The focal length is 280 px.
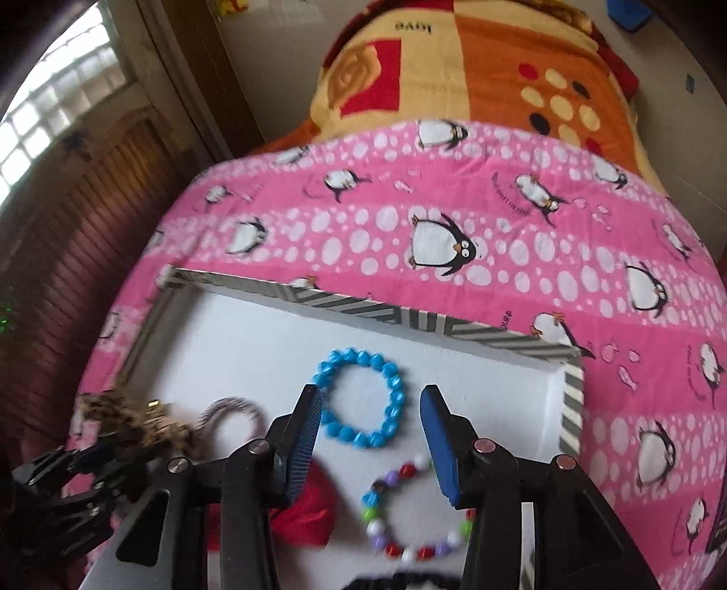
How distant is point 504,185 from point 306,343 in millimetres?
219

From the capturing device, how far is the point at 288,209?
267 mm

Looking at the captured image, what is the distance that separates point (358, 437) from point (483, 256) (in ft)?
0.52

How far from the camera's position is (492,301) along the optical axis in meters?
0.19

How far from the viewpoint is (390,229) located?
222 millimetres

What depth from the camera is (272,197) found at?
28.5 centimetres

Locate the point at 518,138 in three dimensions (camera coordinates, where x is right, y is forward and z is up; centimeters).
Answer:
(15.6, 21.0, 18.9)

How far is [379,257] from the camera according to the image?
8.58 inches

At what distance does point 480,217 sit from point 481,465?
198mm

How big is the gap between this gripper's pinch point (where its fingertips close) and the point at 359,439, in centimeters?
3.9

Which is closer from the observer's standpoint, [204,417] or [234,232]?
[204,417]

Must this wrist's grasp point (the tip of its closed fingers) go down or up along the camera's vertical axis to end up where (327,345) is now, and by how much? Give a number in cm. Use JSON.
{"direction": "up", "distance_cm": 2.1}

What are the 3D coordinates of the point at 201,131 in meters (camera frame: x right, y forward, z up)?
(-0.379, 0.447, 0.438)

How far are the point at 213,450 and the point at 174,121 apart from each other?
2.075 feet

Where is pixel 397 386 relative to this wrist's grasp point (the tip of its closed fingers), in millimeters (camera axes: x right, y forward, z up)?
(18, 35, -2)

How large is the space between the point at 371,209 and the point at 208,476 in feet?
0.75

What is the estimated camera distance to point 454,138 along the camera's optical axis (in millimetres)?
228

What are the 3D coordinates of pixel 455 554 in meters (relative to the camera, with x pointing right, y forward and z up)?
(0.050, 0.112, -0.132)

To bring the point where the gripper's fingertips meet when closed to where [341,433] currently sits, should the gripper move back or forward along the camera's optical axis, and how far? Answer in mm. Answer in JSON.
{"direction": "forward", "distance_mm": 26}

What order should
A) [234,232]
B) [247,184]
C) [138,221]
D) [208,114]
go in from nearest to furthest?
[234,232] < [247,184] < [138,221] < [208,114]

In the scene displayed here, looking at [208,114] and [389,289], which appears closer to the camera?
[389,289]

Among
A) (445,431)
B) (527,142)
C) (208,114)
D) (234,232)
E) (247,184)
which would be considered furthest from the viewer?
(208,114)

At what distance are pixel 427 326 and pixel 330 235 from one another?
12.8 centimetres

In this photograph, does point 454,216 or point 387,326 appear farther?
point 454,216

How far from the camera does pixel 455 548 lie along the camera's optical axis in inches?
4.46

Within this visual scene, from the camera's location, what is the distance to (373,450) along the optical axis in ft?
0.50

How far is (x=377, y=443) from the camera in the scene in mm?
150
